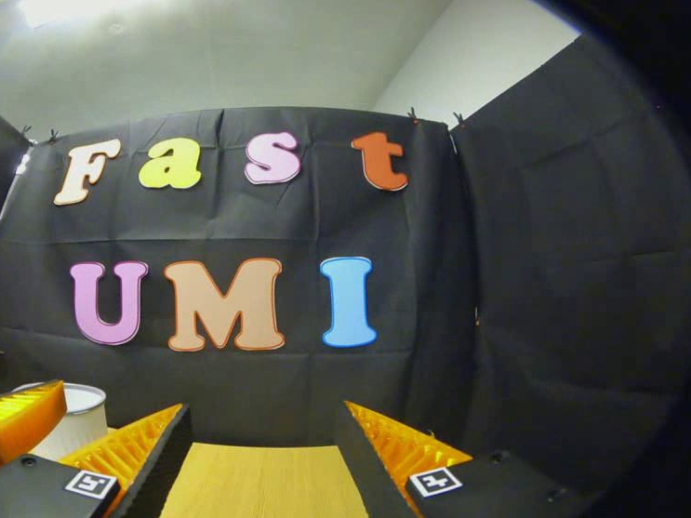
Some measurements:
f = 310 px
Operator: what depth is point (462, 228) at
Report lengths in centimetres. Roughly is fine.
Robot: 71 cm
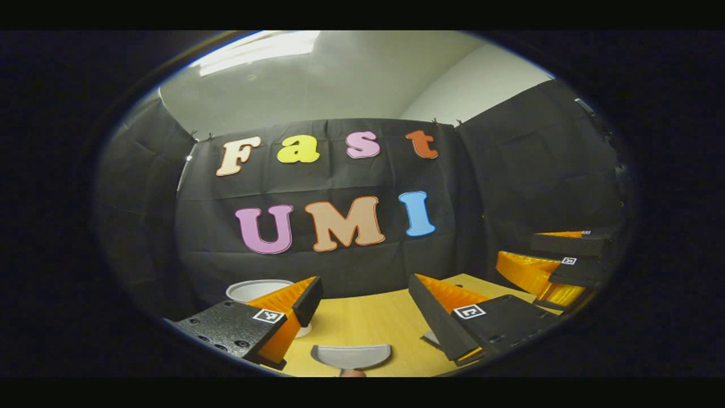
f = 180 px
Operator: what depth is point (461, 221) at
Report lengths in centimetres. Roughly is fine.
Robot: 77 cm
